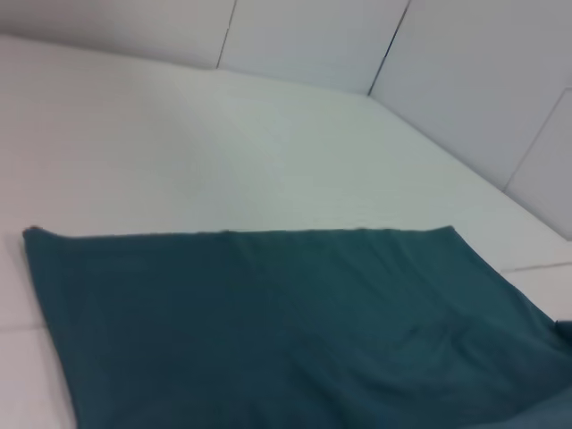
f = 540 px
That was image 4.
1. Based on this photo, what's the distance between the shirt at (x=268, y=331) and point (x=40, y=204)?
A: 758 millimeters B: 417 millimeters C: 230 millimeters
C: 230 millimeters
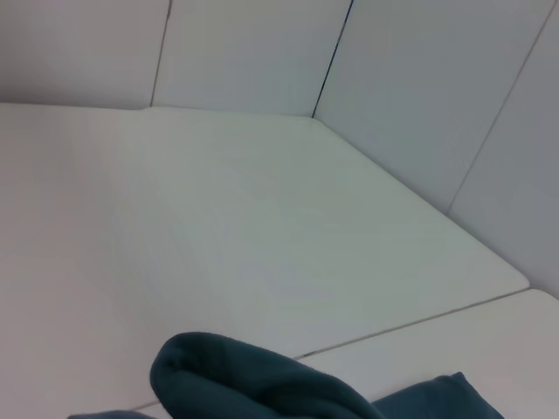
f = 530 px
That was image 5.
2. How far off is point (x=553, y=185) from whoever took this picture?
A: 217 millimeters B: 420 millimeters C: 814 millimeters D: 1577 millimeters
C: 814 millimeters
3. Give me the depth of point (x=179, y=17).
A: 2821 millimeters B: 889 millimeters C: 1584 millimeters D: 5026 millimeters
B: 889 millimeters
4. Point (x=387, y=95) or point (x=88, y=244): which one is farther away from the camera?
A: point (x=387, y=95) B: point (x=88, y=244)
A: point (x=387, y=95)
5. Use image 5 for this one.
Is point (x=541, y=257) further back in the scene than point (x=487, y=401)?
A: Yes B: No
A: Yes
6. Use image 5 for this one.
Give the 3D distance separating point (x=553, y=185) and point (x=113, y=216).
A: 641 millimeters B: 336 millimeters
A: 641 millimeters
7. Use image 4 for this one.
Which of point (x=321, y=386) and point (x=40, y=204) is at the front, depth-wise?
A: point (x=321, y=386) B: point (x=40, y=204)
A: point (x=321, y=386)
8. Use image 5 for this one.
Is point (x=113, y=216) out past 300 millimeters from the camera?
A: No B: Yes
B: Yes
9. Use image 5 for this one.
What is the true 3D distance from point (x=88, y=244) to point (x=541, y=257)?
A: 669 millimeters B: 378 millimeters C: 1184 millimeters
A: 669 millimeters
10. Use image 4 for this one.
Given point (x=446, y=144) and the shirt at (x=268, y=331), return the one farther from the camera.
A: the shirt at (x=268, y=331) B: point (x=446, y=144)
B: point (x=446, y=144)
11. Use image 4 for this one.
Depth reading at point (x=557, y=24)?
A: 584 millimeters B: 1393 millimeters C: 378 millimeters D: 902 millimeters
D: 902 millimeters
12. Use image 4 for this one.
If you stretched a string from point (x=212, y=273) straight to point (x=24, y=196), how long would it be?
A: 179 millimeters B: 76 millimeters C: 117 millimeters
A: 179 millimeters
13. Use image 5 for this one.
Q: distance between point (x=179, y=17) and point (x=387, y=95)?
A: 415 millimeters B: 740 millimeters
A: 415 millimeters
